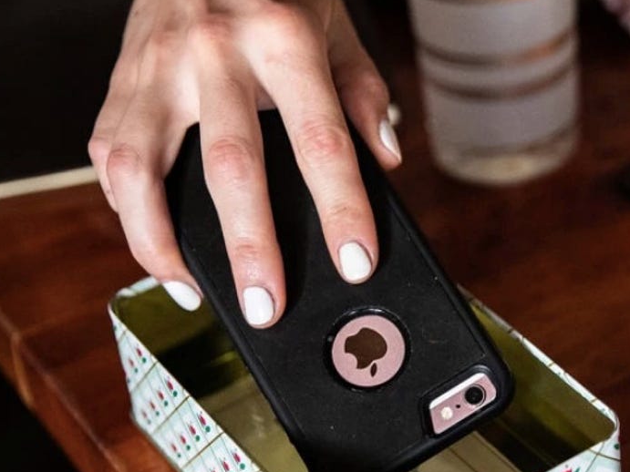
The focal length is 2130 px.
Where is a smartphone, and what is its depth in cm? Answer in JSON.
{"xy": [344, 332], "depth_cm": 74.6}
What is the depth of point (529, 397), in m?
0.778
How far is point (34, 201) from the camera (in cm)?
94.1
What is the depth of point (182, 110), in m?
0.789
